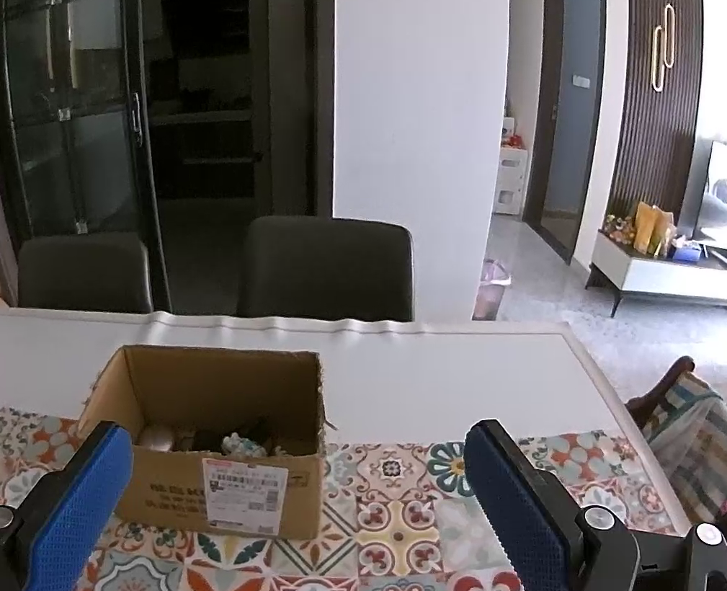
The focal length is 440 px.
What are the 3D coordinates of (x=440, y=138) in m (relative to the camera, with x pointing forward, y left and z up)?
(1.482, -0.282, 0.545)

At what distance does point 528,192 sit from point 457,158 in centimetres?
246.0

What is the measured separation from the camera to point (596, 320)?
2.347m

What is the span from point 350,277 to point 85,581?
2.501 ft

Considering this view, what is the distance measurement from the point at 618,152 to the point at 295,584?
108.66 inches

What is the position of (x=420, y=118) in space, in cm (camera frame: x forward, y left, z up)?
(144.1, -20.9, 60.4)

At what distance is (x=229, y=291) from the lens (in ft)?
7.495

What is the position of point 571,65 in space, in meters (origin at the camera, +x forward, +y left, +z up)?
(3.046, -1.787, 1.875)

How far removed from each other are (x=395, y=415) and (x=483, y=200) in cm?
119.6

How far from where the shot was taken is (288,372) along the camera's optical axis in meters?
0.483

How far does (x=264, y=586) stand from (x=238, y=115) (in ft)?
10.842

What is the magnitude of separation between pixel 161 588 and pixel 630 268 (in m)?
2.585

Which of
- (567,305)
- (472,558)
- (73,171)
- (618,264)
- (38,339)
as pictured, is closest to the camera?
(472,558)

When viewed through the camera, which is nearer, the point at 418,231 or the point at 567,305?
the point at 418,231

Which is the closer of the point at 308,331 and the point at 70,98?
the point at 308,331

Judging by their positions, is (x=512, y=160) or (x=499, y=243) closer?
(x=499, y=243)

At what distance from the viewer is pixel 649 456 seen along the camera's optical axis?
54.0 centimetres

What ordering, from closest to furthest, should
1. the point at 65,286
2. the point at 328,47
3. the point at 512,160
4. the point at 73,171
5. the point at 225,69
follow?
1. the point at 65,286
2. the point at 328,47
3. the point at 73,171
4. the point at 225,69
5. the point at 512,160

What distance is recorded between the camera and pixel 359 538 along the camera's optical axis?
0.439 meters

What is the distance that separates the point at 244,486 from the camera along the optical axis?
14.38 inches

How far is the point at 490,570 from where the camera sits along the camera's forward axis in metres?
0.406

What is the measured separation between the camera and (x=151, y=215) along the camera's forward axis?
1.641 m

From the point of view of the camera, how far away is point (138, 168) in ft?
5.039
